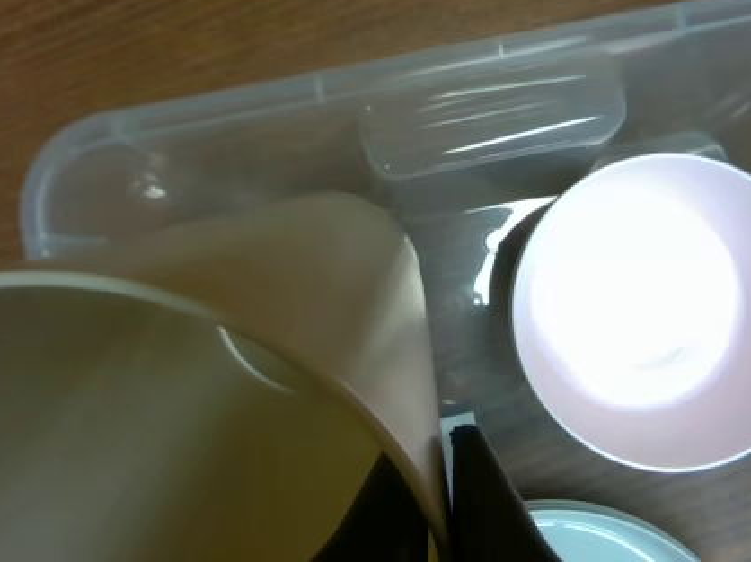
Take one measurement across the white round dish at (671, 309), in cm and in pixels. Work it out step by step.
Physical size ≈ 11.9 cm
Edge pixels: (671, 155), (671, 471)
Size in pixels = 471 - 155 = 316 px
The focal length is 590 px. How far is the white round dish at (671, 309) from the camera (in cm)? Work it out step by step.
Distance from the camera = focal length × physical size / size in pixels = 590 × 11.9 / 316 = 22.2 cm
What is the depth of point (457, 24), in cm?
30.1
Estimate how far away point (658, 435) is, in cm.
22.6
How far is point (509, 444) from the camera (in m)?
0.288
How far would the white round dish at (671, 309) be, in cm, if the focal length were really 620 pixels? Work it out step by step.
Distance from the camera = focal length × physical size / size in pixels = 620 × 11.9 / 316 = 23.3 cm
